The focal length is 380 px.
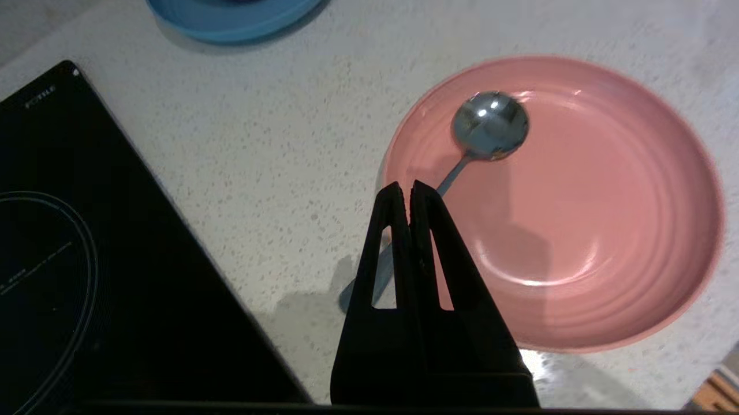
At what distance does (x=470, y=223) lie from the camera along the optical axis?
0.239m

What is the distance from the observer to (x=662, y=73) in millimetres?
254

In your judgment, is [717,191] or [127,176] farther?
[127,176]

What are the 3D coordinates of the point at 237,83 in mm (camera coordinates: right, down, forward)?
(-110, -109, 318)

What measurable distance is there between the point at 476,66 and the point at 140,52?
30.4cm

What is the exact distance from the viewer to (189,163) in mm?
298

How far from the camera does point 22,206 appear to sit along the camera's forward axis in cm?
30.5

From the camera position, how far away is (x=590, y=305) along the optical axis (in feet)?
0.702

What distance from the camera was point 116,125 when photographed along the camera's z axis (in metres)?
0.323

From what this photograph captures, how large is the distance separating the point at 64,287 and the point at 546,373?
0.326 metres

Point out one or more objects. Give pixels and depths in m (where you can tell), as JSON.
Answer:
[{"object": "black cooktop", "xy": [87, 259], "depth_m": 0.274}, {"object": "pink plate", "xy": [606, 231], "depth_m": 0.228}, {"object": "blue plate", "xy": [230, 23]}, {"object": "silver spoon", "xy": [491, 123], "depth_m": 0.241}]

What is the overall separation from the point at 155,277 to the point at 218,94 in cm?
15.7

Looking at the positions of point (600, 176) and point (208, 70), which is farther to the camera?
point (208, 70)

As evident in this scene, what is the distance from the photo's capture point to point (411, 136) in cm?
25.3

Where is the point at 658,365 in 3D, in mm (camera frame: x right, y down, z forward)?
(160, 84, 204)

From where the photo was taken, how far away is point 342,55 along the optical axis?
313 mm

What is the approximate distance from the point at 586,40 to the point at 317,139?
0.213 meters
